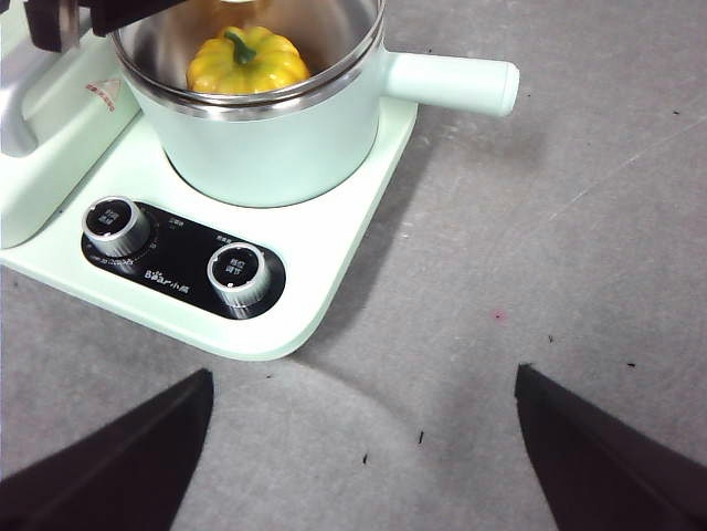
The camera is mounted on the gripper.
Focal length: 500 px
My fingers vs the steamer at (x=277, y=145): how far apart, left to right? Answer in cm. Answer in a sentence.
The left/right displacement of the steamer at (x=277, y=145) relative to the tool tip is 4.8 cm to the left.
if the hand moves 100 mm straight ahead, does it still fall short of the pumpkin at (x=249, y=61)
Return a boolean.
True
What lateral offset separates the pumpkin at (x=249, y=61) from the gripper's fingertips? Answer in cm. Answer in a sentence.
The lateral offset of the pumpkin at (x=249, y=61) from the gripper fingertips is 7.2 cm to the left.
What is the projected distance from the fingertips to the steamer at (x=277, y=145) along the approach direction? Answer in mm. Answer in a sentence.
The approach depth from the fingertips to the steamer at (x=277, y=145) is about 179 mm.
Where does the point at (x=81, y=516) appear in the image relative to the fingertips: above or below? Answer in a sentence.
In the image, the point at (x=81, y=516) is below the fingertips.
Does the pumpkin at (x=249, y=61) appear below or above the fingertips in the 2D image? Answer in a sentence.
In the 2D image, the pumpkin at (x=249, y=61) is above the fingertips.
